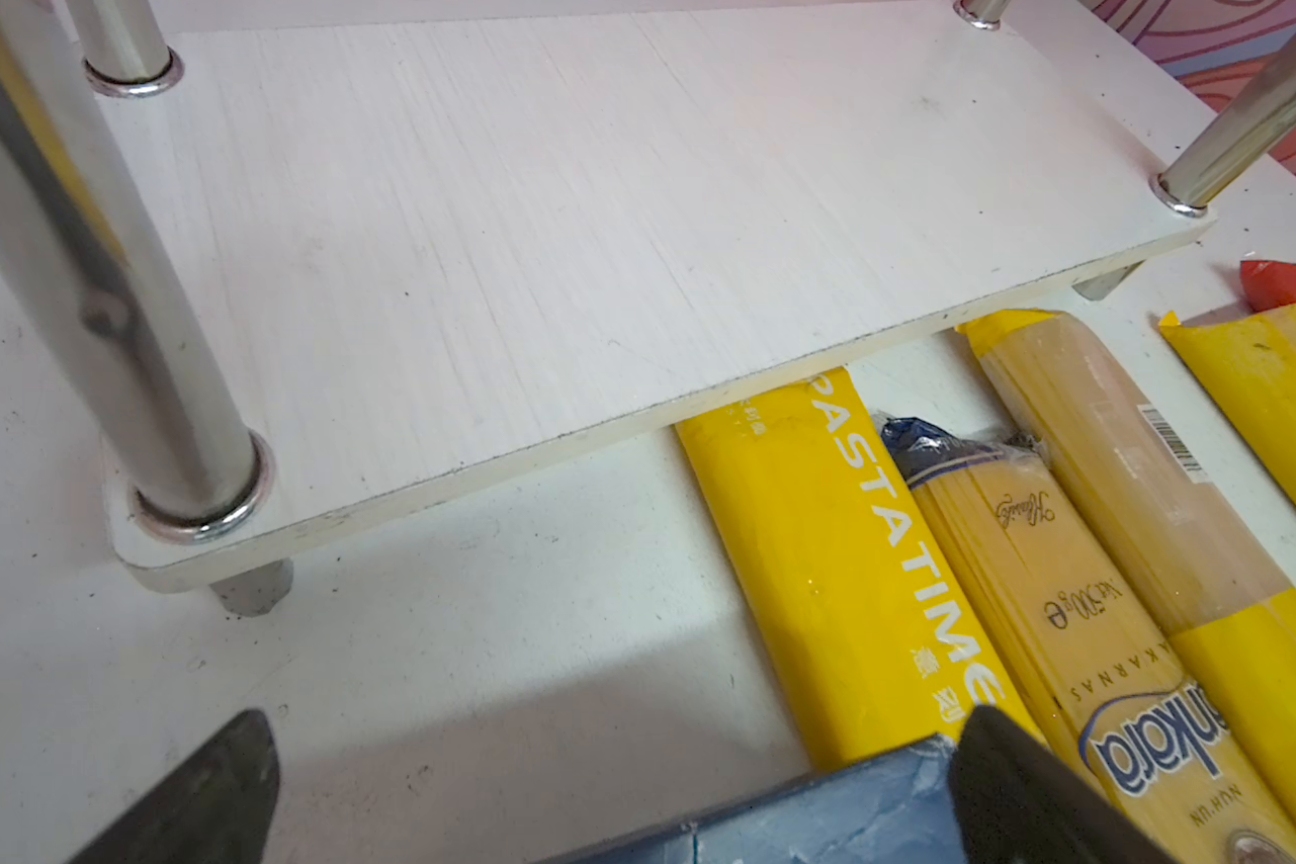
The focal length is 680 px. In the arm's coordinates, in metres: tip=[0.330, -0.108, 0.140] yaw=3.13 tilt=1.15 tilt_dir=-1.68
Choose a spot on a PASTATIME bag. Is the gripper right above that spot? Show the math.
PASTATIME bag: at (821, 549)
Going straight down, the gripper lands at: (505, 857)
Error right in the picture ~ 0.100 m
Error up in the picture ~ 0.083 m
Picture right, in the arm's axes = (cos(yaw), sin(yaw)) = (cos(3.13), sin(3.13)) = (-1.000, 0.012)
Picture up, in the arm's axes = (-sin(yaw), cos(yaw)) = (-0.012, -1.000)
Move = error right * picture right + error up * picture up = 0.100 * (-1.000, 0.012) + 0.083 * (-0.012, -1.000) = (-0.101, -0.082) m
New position = tip + move = (0.330, -0.108) + (-0.101, -0.082) = (0.229, -0.190) m
Length of the move = sqrt((-0.101)**2 + (-0.082)**2) = 0.130 m
Lined up (within 0.02 m)? 0.130 >= 0.02, so no
